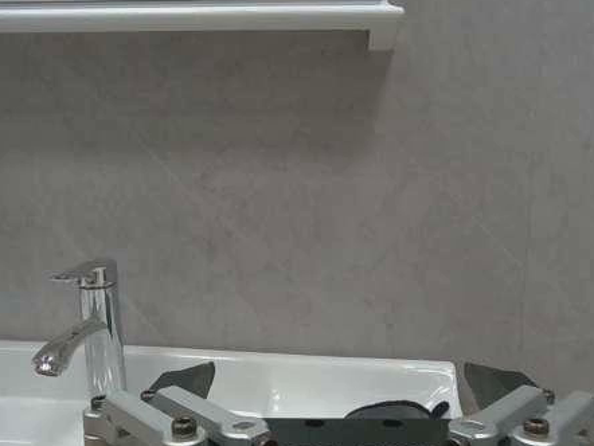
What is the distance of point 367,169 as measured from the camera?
2.033 ft

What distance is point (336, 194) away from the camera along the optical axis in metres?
0.626

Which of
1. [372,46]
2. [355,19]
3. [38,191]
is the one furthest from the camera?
[38,191]

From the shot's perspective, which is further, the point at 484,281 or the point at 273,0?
the point at 484,281

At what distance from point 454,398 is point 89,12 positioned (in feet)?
1.803

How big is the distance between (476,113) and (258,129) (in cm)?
25.3

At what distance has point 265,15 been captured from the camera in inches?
19.90

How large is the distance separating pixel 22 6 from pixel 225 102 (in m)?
0.222

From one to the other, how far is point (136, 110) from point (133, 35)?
8.7 cm

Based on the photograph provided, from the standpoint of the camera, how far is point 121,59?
25.20 inches

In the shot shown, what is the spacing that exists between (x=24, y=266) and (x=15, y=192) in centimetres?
9.5

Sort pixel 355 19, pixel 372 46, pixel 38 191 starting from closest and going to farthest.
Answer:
pixel 355 19 → pixel 372 46 → pixel 38 191

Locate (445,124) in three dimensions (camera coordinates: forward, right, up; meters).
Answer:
(0.605, 0.171, 0.114)

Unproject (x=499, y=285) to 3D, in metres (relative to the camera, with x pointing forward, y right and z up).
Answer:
(0.616, 0.242, -0.075)

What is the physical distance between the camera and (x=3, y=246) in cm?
68.2

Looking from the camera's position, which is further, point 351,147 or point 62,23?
point 351,147

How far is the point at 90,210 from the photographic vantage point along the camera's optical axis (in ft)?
2.176

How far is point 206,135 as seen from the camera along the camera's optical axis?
0.637 metres

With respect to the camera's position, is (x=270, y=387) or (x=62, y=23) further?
(x=270, y=387)

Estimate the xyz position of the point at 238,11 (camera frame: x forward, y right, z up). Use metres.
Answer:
(0.506, -0.055, 0.200)

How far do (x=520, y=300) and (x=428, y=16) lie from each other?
13.67 inches

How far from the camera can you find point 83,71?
25.46 inches

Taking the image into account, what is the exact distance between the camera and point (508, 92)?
0.593 metres
